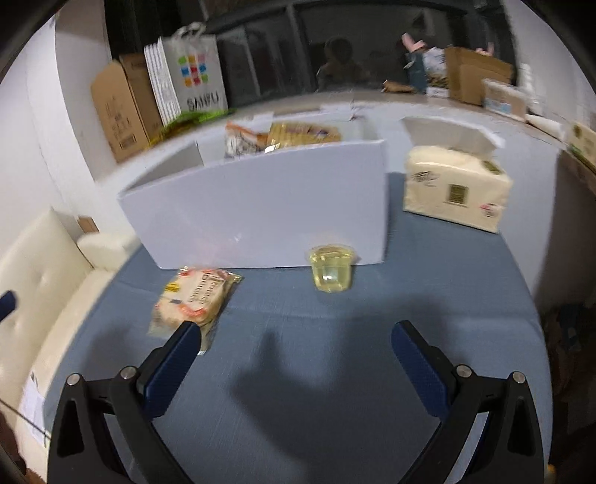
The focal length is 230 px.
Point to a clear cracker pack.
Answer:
(194, 298)

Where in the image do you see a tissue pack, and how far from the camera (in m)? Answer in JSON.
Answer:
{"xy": [456, 190], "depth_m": 0.204}

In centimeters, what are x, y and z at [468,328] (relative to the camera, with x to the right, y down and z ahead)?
(14.4, 5.9, 14.1)

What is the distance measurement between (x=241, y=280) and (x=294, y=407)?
0.140 meters

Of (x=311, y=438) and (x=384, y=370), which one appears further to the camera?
(x=384, y=370)

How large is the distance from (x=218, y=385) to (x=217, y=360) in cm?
2.3

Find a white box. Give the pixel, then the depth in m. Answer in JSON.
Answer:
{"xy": [261, 208], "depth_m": 0.188}

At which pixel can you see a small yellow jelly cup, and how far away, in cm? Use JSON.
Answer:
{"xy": [332, 272], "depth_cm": 19.5}

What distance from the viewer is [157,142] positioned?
554 mm

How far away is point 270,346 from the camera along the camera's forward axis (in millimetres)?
175

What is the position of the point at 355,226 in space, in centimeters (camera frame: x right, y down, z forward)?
(5.2, -2.6, 18.7)

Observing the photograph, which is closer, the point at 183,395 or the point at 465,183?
the point at 183,395

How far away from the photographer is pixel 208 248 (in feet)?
0.769

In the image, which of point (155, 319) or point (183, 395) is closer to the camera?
point (183, 395)

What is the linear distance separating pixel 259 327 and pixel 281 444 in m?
0.101

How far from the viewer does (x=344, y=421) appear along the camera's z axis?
0.121m

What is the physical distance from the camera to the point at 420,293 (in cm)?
17.9

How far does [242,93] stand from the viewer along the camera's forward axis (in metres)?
0.812

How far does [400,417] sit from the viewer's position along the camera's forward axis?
11.2 centimetres

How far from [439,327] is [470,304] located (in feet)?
0.140

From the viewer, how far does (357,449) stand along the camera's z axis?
0.338 feet
